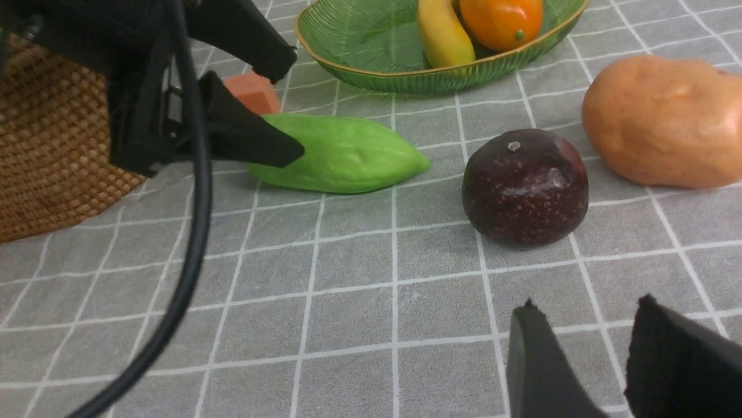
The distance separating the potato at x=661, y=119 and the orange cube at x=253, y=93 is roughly 28 cm.
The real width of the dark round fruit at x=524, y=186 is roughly 6 cm.
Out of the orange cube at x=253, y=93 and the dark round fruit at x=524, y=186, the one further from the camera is the orange cube.
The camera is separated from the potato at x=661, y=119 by 26 cm.
